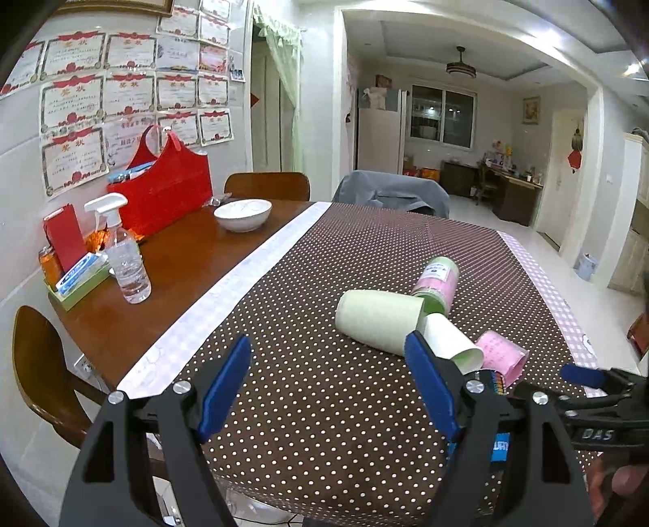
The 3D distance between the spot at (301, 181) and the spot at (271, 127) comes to 1.48 meters.
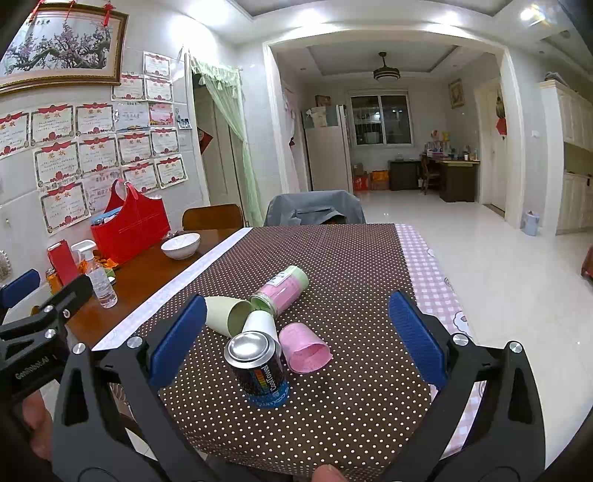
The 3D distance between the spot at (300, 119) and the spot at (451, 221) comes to 2.83 meters.
